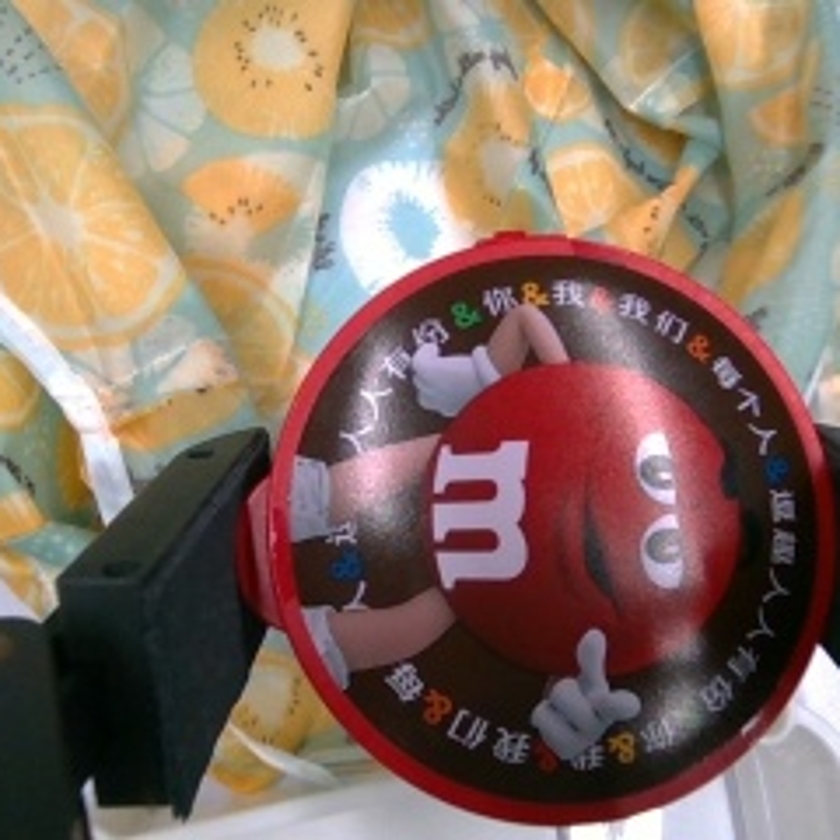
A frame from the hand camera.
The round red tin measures 6.2 centimeters across.
